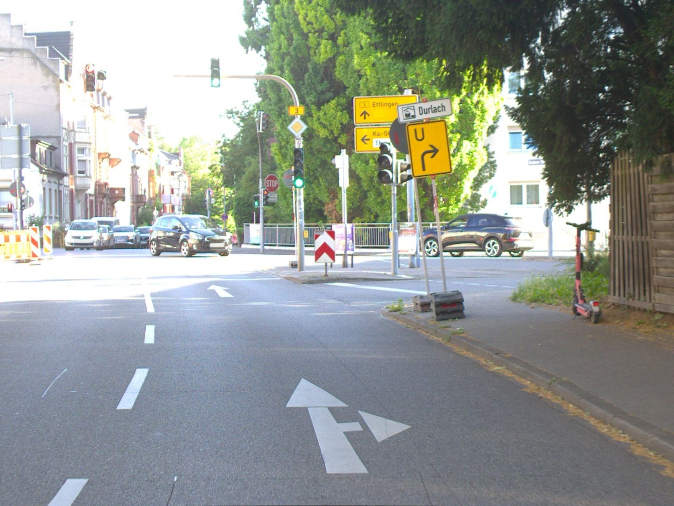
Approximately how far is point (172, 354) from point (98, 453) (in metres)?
5.69

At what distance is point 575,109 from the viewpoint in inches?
731

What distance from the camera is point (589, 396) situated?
37.0 feet

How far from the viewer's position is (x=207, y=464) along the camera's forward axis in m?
8.30

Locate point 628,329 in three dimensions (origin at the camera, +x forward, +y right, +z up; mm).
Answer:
(15365, 3090, -799)

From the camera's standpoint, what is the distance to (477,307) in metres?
19.2

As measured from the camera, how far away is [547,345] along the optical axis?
1428 cm

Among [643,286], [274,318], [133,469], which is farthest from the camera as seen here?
[274,318]

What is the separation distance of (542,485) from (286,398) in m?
3.69

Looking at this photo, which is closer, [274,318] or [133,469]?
[133,469]

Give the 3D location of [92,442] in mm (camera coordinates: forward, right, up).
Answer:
(9110, -1550, -1190)

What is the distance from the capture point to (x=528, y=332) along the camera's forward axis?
51.7 feet

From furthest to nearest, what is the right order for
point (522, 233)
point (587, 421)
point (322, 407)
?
point (522, 233), point (322, 407), point (587, 421)

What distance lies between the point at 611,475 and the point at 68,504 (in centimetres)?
301

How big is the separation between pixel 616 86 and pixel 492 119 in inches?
1702

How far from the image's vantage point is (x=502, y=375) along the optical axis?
12693 mm

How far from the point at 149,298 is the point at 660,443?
14.7 m

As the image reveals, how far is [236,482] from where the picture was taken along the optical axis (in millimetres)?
7813

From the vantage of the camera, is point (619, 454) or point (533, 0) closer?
point (619, 454)

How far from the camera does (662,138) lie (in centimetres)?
1562

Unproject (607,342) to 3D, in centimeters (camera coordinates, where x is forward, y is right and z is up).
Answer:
(1429, 266, -87)

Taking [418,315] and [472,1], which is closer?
[472,1]

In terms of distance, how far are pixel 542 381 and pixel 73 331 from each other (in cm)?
675
